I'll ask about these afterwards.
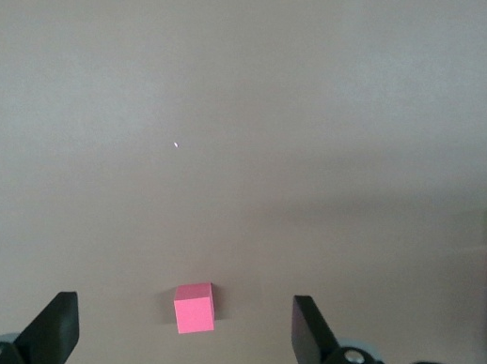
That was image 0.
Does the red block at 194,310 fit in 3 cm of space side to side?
no
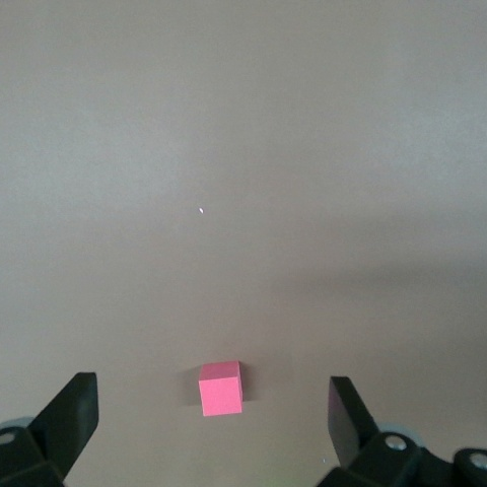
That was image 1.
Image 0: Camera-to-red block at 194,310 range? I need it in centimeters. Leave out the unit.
61.1
